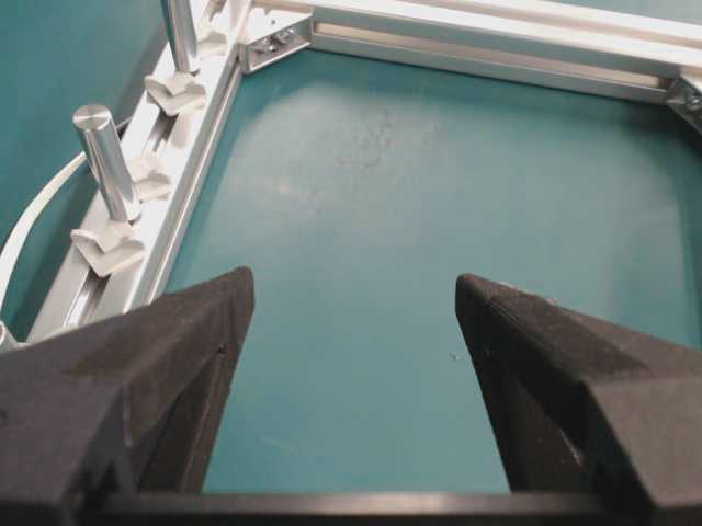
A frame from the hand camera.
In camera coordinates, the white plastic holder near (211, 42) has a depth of 314 mm.
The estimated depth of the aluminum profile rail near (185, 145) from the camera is 285 mm.
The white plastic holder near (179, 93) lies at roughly 295 mm from the camera.
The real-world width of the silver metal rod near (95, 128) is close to 11 mm.
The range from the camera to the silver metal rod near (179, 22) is 283 mm.
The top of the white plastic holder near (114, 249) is 36 mm above the table.
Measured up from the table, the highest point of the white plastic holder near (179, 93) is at 36 mm.
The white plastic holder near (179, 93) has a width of 22 mm.
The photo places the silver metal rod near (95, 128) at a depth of 222 mm.
